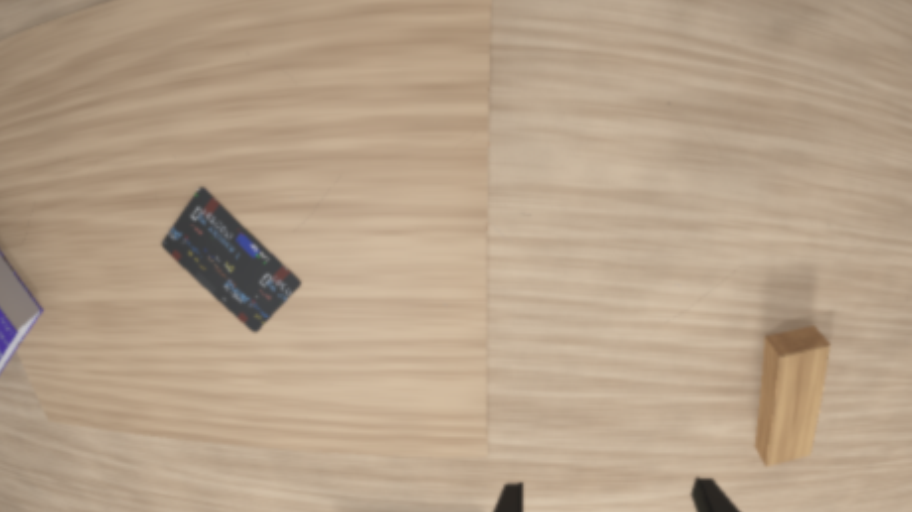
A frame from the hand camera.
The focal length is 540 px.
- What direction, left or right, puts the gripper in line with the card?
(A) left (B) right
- (A) left
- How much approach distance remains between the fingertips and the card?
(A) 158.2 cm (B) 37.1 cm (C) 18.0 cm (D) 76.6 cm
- (C) 18.0 cm
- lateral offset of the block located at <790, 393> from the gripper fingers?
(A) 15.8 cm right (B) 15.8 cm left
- (A) 15.8 cm right
